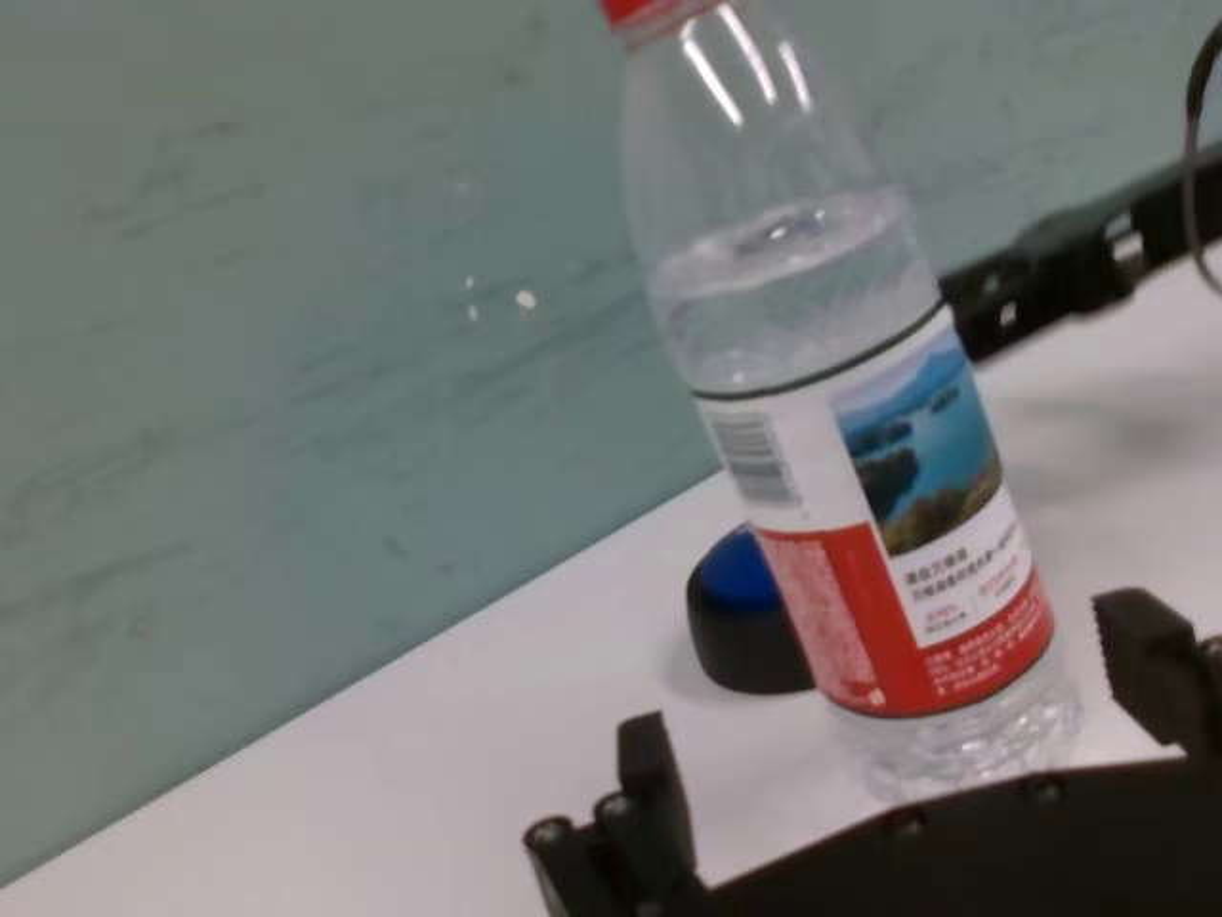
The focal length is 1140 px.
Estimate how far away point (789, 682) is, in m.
0.375
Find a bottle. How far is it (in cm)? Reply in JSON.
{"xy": [808, 325], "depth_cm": 24.7}
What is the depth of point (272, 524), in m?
0.506
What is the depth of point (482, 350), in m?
0.533
